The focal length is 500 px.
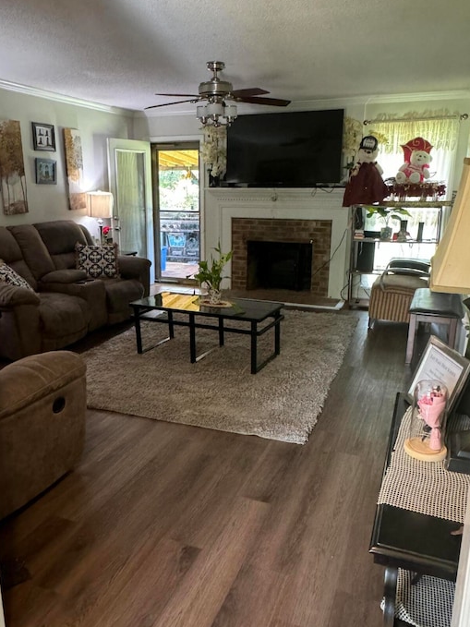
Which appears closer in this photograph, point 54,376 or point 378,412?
point 54,376

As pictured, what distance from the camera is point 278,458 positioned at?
2.70 m

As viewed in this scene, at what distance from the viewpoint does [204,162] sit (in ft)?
21.2

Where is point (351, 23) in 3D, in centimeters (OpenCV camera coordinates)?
(70, -176, 308)

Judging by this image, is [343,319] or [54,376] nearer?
[54,376]

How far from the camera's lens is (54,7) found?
2700mm

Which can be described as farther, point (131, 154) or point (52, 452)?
point (131, 154)

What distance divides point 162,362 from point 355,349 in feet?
5.63

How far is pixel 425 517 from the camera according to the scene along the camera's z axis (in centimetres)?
126

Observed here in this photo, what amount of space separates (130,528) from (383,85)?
4.81 metres

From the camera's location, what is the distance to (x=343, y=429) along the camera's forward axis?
3031 mm

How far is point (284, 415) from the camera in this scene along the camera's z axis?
3.15 m

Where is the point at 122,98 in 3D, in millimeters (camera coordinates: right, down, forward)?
(-1297, -2472, 5701)

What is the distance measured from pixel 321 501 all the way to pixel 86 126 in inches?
212

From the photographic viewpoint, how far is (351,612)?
5.76 feet

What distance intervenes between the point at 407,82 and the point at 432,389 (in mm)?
4433

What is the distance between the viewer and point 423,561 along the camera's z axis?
1.15m

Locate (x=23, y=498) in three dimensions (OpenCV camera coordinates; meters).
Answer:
(-0.94, 0.82, 2.19)

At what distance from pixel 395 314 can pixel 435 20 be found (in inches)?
101

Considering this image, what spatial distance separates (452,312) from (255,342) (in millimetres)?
1553

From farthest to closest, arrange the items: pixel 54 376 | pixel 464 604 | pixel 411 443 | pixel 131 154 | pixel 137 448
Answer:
pixel 131 154, pixel 137 448, pixel 54 376, pixel 411 443, pixel 464 604

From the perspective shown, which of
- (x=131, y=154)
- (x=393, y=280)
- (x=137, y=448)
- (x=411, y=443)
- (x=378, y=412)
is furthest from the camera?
(x=131, y=154)

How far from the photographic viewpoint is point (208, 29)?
3.10 metres
